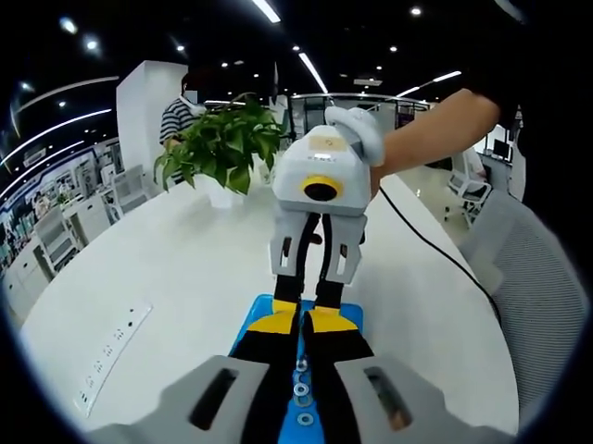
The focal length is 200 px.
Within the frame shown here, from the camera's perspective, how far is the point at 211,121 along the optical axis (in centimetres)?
47.0

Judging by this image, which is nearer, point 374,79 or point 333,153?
point 333,153

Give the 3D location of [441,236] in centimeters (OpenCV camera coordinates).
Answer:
(33.0, 3.2, 37.2)

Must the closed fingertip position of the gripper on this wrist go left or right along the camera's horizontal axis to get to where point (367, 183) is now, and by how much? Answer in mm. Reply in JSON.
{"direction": "right", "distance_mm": 46}

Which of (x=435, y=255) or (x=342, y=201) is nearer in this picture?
(x=342, y=201)

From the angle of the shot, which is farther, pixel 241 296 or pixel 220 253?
pixel 220 253

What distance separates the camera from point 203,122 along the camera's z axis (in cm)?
46.6

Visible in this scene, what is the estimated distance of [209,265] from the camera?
344 millimetres

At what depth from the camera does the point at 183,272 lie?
1.068 ft

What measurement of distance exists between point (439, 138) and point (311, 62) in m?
4.864

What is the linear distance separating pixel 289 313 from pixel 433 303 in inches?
9.72

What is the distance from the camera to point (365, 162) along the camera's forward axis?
140 mm

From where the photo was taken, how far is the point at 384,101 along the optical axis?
482.9 centimetres

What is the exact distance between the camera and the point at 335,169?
0.119 m

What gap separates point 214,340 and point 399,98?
678.9 cm

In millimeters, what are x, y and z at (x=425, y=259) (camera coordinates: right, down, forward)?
(239, 70, 316)

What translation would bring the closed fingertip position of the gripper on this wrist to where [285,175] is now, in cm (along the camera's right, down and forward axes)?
(-1.4, -9.1, 1.4)

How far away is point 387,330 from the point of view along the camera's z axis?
207 mm

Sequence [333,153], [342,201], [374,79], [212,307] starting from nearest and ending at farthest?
1. [333,153]
2. [342,201]
3. [212,307]
4. [374,79]

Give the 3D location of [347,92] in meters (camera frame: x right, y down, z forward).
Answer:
(1.478, -4.100, 5.014)

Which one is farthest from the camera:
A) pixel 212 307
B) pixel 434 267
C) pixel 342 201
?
pixel 434 267

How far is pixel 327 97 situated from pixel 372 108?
145.1 cm

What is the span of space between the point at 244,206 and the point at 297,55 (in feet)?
13.983

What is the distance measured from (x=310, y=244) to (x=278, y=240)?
224 millimetres

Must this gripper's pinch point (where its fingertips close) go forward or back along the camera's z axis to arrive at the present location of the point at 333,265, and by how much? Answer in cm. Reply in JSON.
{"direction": "forward", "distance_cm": 4.4}

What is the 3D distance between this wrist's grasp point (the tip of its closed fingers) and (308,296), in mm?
168

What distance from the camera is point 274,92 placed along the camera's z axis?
1.536m
